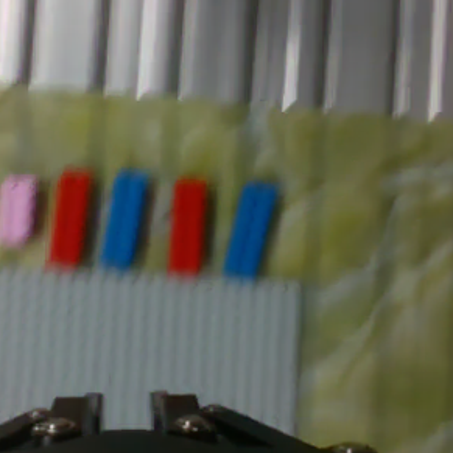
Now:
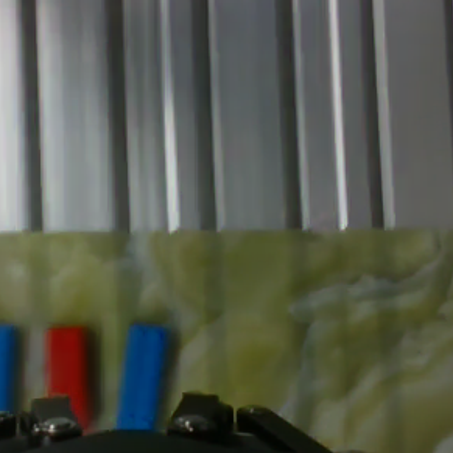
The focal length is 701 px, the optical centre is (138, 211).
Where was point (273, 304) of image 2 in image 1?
[366, 178]
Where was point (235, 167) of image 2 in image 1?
[344, 60]
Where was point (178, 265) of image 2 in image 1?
[288, 138]
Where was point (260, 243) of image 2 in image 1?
[360, 126]
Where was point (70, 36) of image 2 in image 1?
out of view
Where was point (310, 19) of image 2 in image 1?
out of view
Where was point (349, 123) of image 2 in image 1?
[444, 31]
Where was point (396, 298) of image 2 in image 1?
out of view
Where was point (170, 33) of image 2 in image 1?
out of view
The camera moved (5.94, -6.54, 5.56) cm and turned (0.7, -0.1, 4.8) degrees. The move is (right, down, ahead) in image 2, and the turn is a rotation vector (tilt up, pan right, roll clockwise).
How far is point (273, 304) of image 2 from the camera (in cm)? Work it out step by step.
Same point in image 1: (366, 178)
Lens distortion: small
With the camera's turn undone = (366, 178) rotated by (-0.7, 0.1, -4.8) degrees = (364, 168)
Shift in y = 168 − 304 = -136 px
Pixels from centre = 168 − 211 = -43 px
Depth = (focal length × move down − pixels from centre × move ahead) ÷ shift = (701 × (-6.54) − (-43) × 5.56) ÷ (-136) = (-4584.54 − (-239.08)) ÷ (-136) = -4345.46 ÷ (-136) = 32.0 cm
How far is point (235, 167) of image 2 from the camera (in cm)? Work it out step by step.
Same point in image 1: (344, 60)
Lens distortion: small
With the camera's turn undone = (344, 60) rotated by (-0.7, 0.1, -4.8) degrees = (332, 52)
Shift in y = 52 − 167 = -115 px
Pixels from centre = 52 − 211 = -159 px
Depth = (focal length × move down − pixels from centre × move ahead) ÷ shift = (701 × (-6.54) − (-159) × 5.56) ÷ (-115) = (-4584.54 − (-884.04)) ÷ (-115) = -3700.5 ÷ (-115) = 32.2 cm
